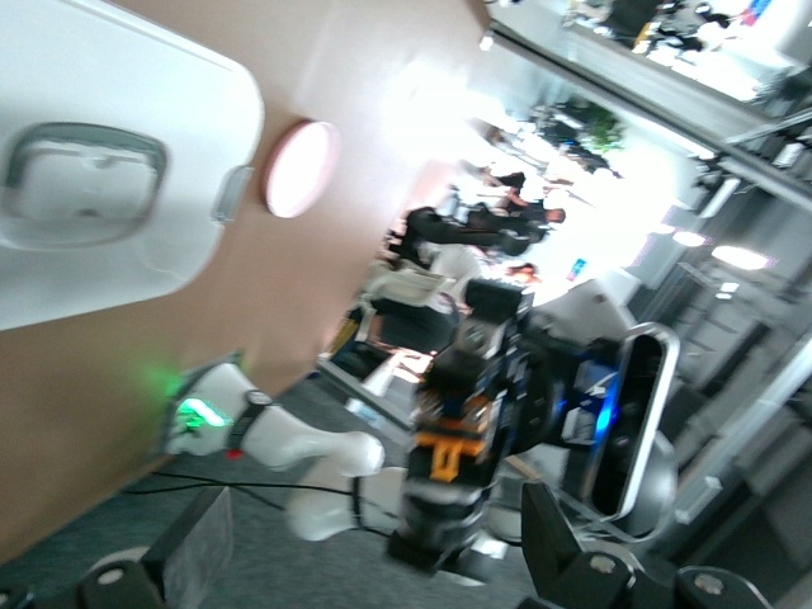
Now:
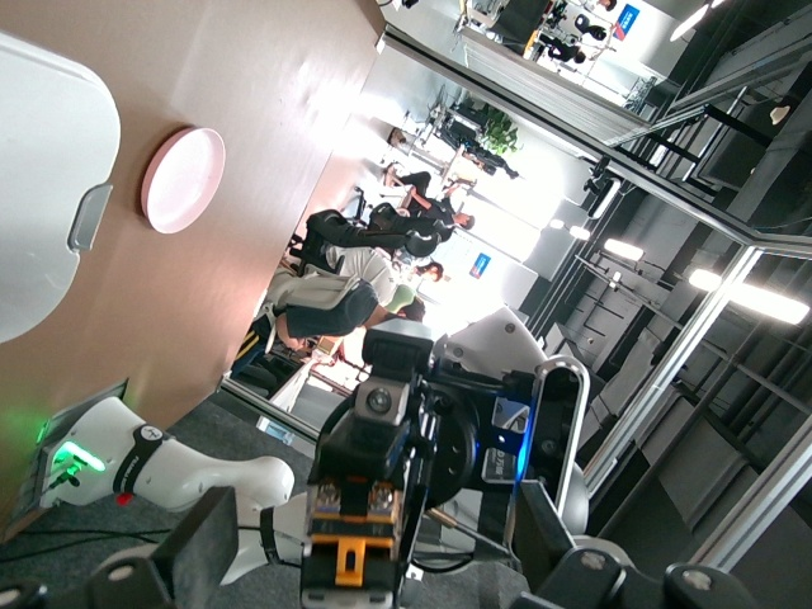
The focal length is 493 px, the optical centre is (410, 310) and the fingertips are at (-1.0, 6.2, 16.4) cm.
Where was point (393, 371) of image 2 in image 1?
[492, 315]
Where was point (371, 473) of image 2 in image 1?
[464, 390]
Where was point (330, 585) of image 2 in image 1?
[426, 477]
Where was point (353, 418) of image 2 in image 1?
[452, 350]
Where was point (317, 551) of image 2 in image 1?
[417, 450]
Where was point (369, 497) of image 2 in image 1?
[462, 410]
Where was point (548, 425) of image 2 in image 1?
[633, 390]
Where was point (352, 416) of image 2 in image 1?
[451, 350]
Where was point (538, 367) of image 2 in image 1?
[625, 334]
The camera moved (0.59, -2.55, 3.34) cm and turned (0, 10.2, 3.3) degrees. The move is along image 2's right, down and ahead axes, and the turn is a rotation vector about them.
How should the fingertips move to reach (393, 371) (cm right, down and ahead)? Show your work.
Match in image 1: (492, 315)
Lens distortion: small
Without the rotation = (492, 315) rotated by (0, -10.2, -3.3) degrees = (404, 313)
Shift in y = 313 - 371 = -58 px
Pixels from centre = 313 - 310 = 3 px
Depth = (focal length × move down - pixels from centre × move ahead) / shift = (493 × (-2.55) - 3 × 3.34) / (-58) = (-1257.15 - 10.02) / (-58) = -1267.17 / (-58) = 21.8 cm
Right of the camera = (x - centre x) × depth / focal length = (393 - 410) × 21.8 / 493 = -0.8 cm
Down from the camera = (y - centre y) × depth / focal length = (371 - 310) × 21.8 / 493 = 2.7 cm
From the fingertips = (right, down, depth) - fingertips = (-0.8, 2.7, 21.8) - (-1.0, 6.2, 16.4) = (0.2, -3.5, 5.4) cm
Between the fingers? no
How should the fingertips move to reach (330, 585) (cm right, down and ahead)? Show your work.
Match in image 1: (426, 477)
Lens distortion: small
Without the rotation = (426, 477) rotated by (0, -10.2, -3.3) degrees = (348, 480)
Shift in y = 480 - 585 = -105 px
Pixels from centre = 480 - 310 = 170 px
Depth = (focal length × move down - pixels from centre × move ahead) / shift = (493 × (-2.55) - 170 × 3.34) / (-105) = (-1257.15 - 567.8) / (-105) = -1824.95 / (-105) = 17.4 cm
Right of the camera = (x - centre x) × depth / focal length = (330 - 410) × 17.4 / 493 = -2.8 cm
Down from the camera = (y - centre y) × depth / focal length = (585 - 310) × 17.4 / 493 = 9.7 cm
From the fingertips = (right, down, depth) - fingertips = (-2.8, 9.7, 17.4) - (-1.0, 6.2, 16.4) = (-1.8, 3.5, 1.0) cm
Between the fingers? no
